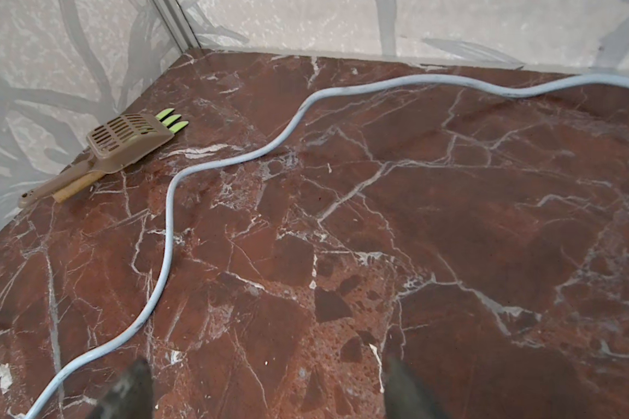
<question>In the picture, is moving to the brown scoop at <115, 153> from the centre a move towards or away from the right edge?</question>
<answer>Away from</answer>
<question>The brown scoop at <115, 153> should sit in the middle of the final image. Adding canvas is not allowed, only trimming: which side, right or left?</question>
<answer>Right</answer>
